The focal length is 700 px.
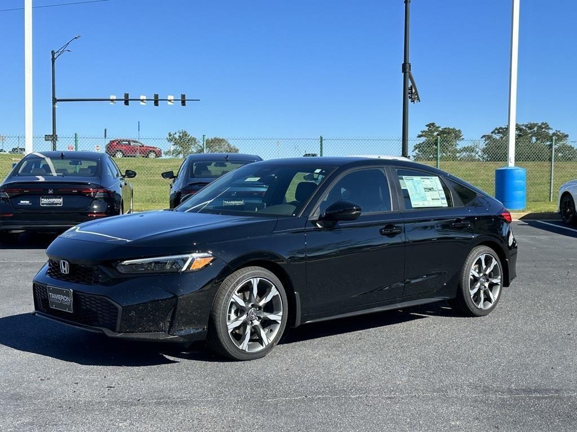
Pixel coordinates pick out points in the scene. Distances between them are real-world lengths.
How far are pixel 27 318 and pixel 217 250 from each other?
2.39 meters

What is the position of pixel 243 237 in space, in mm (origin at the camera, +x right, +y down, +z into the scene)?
(-314, 152, 4918)

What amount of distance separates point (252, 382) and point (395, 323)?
2.15m

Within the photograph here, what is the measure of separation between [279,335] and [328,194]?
120 centimetres

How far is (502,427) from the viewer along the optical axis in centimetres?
379

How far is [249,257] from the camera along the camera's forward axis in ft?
16.0

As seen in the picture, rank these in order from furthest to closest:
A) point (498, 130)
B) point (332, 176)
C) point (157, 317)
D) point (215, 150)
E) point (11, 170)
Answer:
point (498, 130)
point (215, 150)
point (11, 170)
point (332, 176)
point (157, 317)

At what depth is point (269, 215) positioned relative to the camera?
17.7ft

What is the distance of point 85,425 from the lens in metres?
3.74

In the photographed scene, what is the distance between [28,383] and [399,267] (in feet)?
9.76

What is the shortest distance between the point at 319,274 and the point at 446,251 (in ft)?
4.82

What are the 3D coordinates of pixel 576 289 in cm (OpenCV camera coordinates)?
(321, 82, 782)

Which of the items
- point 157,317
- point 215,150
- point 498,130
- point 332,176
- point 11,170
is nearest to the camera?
point 157,317

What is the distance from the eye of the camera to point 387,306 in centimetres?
577

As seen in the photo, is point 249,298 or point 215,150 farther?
point 215,150

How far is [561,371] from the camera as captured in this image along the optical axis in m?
4.82

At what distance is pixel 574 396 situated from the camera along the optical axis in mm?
4309

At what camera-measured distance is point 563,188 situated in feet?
49.0

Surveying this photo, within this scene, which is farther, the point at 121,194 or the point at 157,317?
the point at 121,194

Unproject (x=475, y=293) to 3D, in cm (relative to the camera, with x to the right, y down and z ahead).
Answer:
(173, 71, 647)

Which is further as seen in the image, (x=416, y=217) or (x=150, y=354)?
(x=416, y=217)

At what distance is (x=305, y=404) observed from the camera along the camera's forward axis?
411 cm

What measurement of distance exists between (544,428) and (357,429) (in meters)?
1.01
